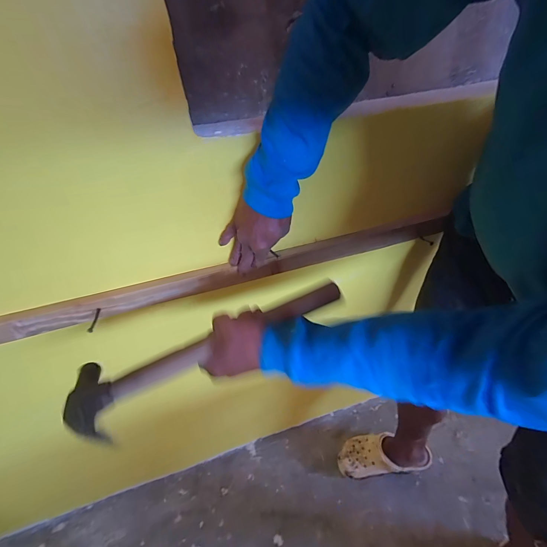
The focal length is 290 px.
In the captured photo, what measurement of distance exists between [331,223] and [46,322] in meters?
0.523

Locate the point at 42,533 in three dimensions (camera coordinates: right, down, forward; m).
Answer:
(-0.619, 0.697, 0.783)

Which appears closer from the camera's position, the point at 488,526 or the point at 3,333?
the point at 3,333

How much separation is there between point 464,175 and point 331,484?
86.5 centimetres

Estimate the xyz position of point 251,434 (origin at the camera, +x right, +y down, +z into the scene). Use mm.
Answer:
(-71, 517, 935)

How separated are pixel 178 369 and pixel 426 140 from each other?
56.7cm

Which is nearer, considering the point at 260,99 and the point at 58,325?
the point at 58,325

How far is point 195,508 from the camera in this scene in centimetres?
81.0

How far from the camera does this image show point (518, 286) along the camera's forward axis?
0.298 m

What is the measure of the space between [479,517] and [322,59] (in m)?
1.063

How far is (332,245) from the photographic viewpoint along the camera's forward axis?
52.0 cm

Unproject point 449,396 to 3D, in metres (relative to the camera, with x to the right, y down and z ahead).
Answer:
(0.153, 0.107, 0.254)

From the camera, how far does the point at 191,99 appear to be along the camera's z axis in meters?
0.460

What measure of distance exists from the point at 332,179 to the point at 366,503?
0.854m

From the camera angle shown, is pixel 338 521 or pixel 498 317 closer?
pixel 498 317

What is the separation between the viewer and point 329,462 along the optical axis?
2.892 ft

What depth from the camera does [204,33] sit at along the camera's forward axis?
1.392 ft

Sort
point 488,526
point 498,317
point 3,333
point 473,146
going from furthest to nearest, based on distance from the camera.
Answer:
point 488,526 → point 473,146 → point 3,333 → point 498,317

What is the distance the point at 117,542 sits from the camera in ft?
2.503

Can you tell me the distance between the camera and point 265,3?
16.88 inches

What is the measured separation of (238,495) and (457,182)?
0.967m

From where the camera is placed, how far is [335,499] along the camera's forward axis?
2.667ft

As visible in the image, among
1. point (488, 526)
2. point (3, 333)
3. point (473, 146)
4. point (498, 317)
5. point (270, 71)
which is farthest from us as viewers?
point (488, 526)
